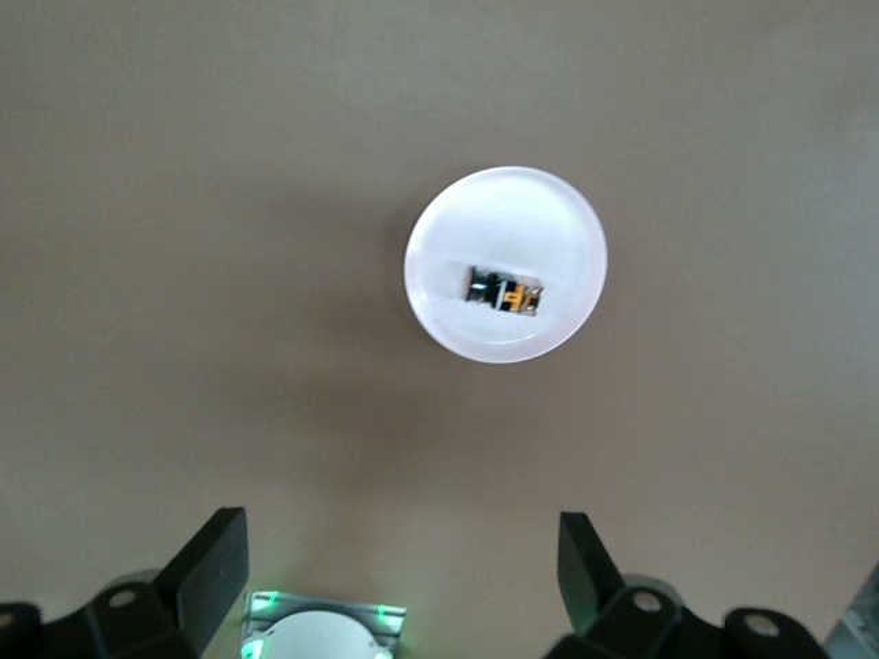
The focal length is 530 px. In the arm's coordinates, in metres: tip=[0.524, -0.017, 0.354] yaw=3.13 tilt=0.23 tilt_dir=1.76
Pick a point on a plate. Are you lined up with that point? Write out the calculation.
Plate: at (455, 235)
Spot straight below the gripper: (409, 271)
Gap right in the picture ~ 0.043 m
Gap up in the picture ~ 0.031 m
Picture right, in the arm's axes = (cos(yaw), sin(yaw)) = (cos(3.13), sin(3.13)) = (-1.000, 0.012)
Picture up, in the arm's axes = (-sin(yaw), cos(yaw)) = (-0.012, -1.000)
Move = gap right * picture right + gap up * picture up = 0.043 * (-1.000, 0.012) + 0.031 * (-0.012, -1.000) = (-0.043, -0.030) m
Target = tip + move = (0.524, -0.017) + (-0.043, -0.030) = (0.481, -0.047) m
Length of the move = sqrt((-0.043)**2 + (-0.030)**2) = 0.052 m
Lined up (within 0.02 m)? 0.052 >= 0.02, so no
